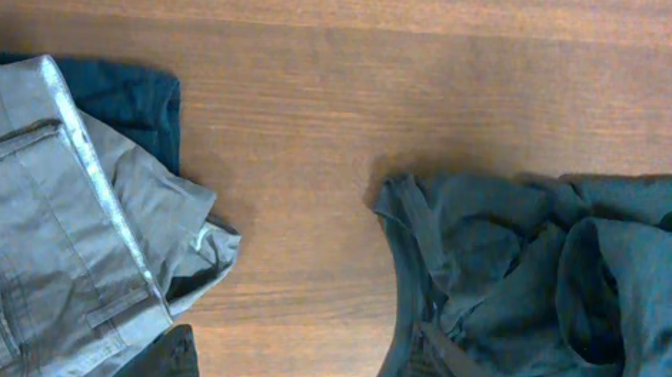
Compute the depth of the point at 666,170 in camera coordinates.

approx. 50.0 centimetres

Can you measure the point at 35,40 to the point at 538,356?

approx. 53.6 centimetres

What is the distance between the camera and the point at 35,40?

approx. 39.0 centimetres

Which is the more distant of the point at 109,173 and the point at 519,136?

the point at 519,136

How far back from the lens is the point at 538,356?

approx. 43.8 centimetres

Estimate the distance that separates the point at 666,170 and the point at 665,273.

approx. 11.5 centimetres

